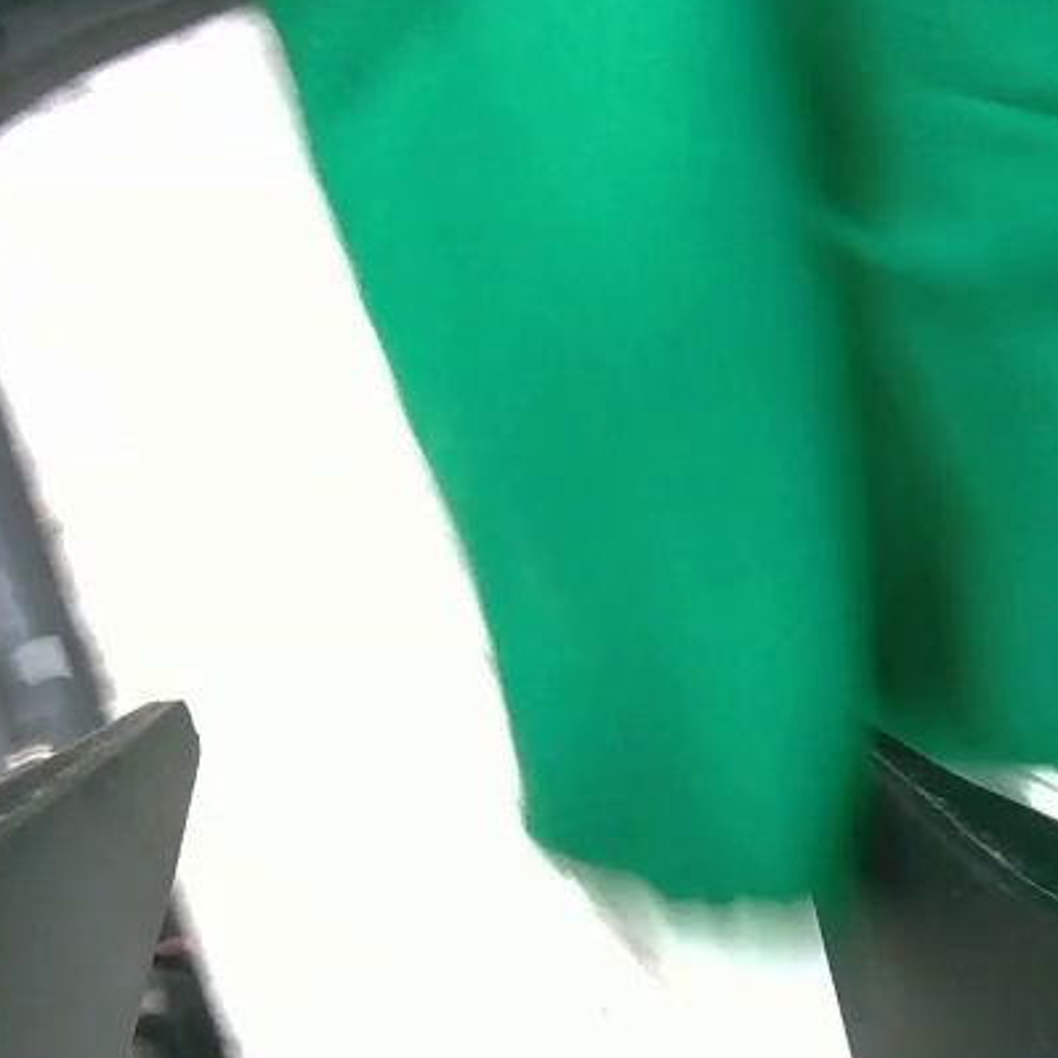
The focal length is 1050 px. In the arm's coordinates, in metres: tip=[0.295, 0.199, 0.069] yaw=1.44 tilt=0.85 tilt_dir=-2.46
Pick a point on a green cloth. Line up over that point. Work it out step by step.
Green cloth: pixel (902, 455)
Spot straight below the gripper: (698, 612)
Gap right in the picture: about 0.040 m
Gap up in the picture: about 0.036 m
Picture right, in the arm's axes = (cos(yaw), sin(yaw)) = (cos(1.44), sin(1.44)) = (0.130, 0.991)
Picture up, in the arm's axes = (-sin(yaw), cos(yaw)) = (-0.991, 0.130)
Move = gap right * picture right + gap up * picture up = 0.040 * (0.130, 0.991) + 0.036 * (-0.991, 0.130) = (-0.030, 0.044) m
Goal = tip + move = (0.295, 0.199) + (-0.030, 0.044) = (0.265, 0.243) m
Length of the move = sqrt((-0.030)^2 + 0.044^2) = 0.053 m
Lined up already (within 0.02 m)? 0.053 >= 0.02, so no
